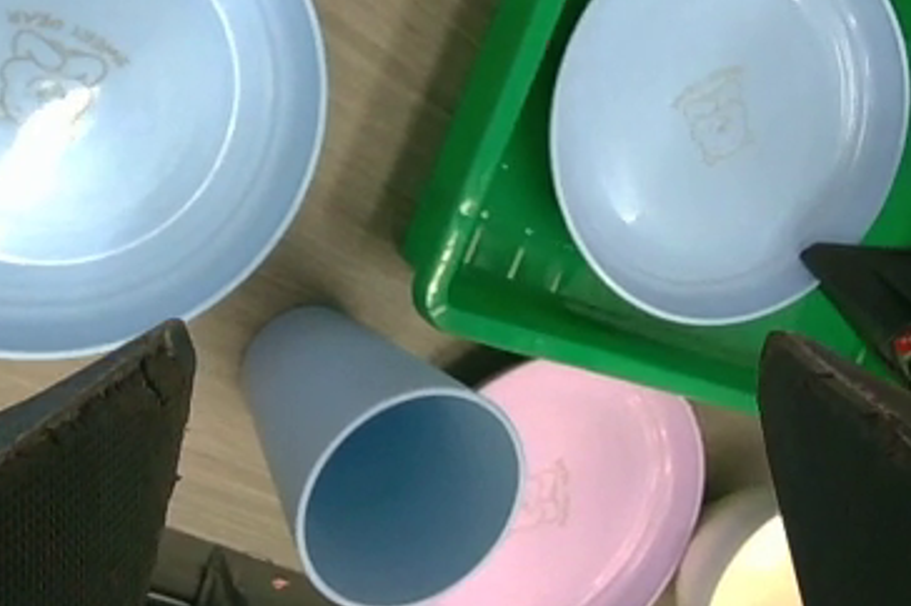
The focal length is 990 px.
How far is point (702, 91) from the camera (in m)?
0.488
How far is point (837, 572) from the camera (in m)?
0.116
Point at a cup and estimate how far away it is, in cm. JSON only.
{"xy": [396, 469], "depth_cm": 41.1}
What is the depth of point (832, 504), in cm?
11.7
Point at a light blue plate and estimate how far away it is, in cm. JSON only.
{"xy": [18, 76], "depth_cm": 36.5}
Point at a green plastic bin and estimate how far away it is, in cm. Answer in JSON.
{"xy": [501, 271], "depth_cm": 48.4}
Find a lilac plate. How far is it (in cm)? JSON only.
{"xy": [601, 527], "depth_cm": 56.0}
